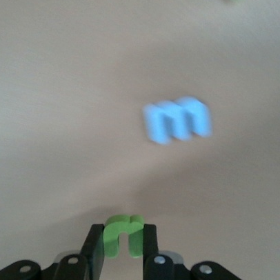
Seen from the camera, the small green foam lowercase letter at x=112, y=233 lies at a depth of 0.15 m.
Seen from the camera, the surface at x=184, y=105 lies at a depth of 0.17 m.
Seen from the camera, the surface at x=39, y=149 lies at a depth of 0.18 m.
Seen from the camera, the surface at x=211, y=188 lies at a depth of 0.19 m.
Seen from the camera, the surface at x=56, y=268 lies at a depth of 0.12 m.
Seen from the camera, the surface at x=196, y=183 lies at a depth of 0.19 m.
